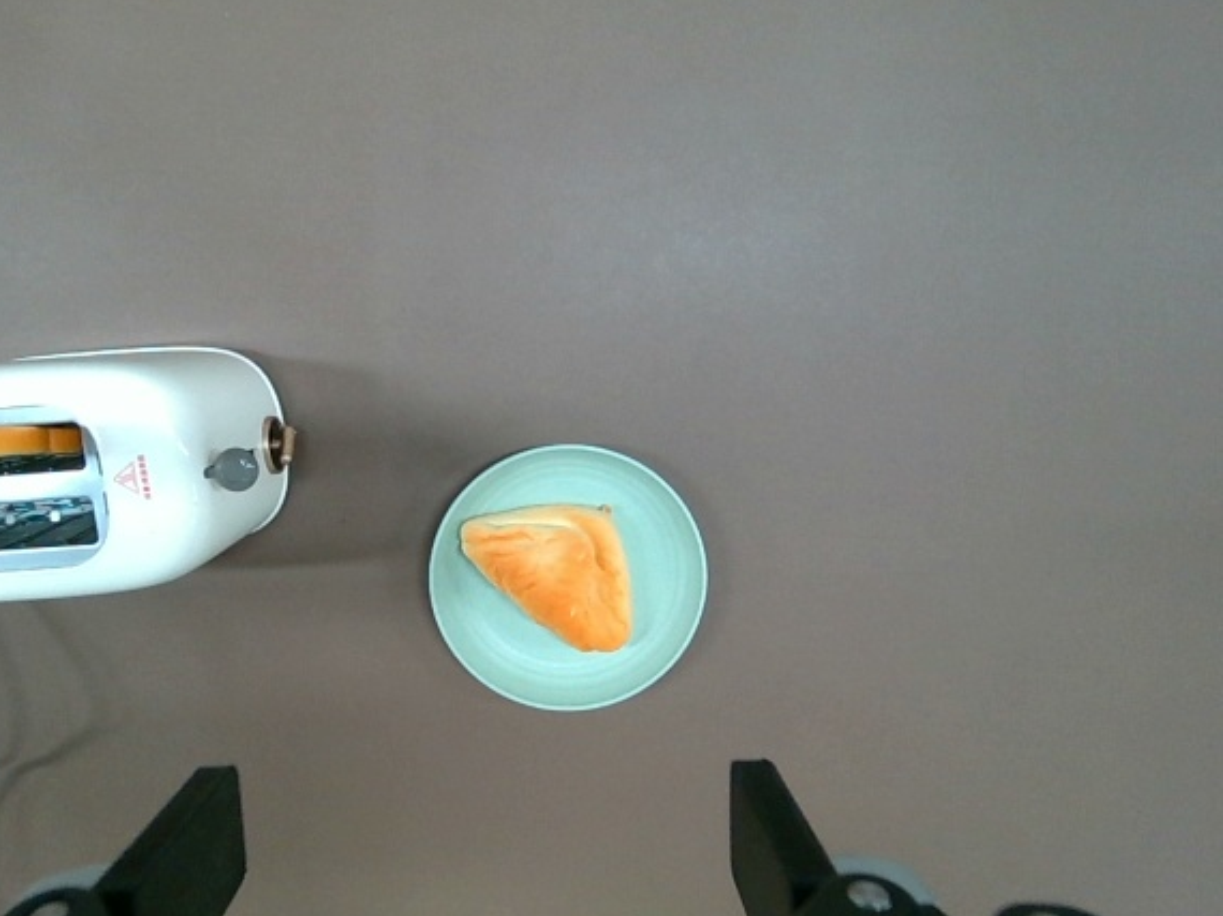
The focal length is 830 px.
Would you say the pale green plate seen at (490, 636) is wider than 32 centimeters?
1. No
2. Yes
1. No
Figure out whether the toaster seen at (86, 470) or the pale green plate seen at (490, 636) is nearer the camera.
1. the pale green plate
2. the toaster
2. the toaster
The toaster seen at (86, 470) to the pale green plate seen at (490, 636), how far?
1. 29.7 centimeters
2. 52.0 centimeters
1. 29.7 centimeters
